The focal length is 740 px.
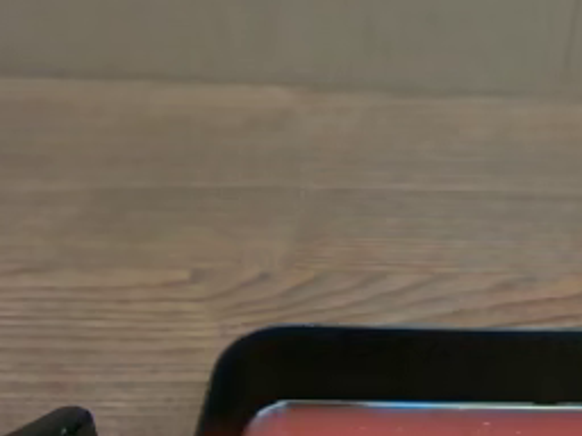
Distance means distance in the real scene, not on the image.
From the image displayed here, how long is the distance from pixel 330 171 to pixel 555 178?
0.499 feet

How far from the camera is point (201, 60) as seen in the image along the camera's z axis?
615 millimetres

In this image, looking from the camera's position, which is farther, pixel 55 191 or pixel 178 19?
pixel 178 19

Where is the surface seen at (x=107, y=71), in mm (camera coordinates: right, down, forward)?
(-141, -117, 630)

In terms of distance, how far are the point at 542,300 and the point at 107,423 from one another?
210 mm

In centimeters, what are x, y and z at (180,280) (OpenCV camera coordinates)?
(-5.4, 3.2, 40.3)

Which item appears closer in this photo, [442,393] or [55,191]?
[442,393]

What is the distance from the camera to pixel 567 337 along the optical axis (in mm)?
286

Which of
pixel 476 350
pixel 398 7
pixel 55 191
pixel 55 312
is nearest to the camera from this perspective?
pixel 476 350

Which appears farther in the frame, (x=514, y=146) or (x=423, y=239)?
(x=514, y=146)

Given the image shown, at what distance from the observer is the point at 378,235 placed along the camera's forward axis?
0.429 metres

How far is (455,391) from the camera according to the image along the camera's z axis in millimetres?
305

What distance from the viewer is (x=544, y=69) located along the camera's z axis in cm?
58.0

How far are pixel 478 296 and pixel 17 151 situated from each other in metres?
0.320

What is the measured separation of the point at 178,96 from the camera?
0.599 meters

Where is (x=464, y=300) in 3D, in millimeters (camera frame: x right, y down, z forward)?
(90, 43, 375)

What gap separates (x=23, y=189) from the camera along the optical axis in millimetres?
484

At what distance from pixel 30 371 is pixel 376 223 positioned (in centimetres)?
19.1

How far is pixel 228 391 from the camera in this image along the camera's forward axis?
28.9cm

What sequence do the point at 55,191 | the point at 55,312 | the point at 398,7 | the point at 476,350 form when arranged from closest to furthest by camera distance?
the point at 476,350
the point at 55,312
the point at 55,191
the point at 398,7

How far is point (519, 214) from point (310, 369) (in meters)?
0.199

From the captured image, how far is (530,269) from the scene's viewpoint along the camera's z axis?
39.4 cm

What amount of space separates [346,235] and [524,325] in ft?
0.392
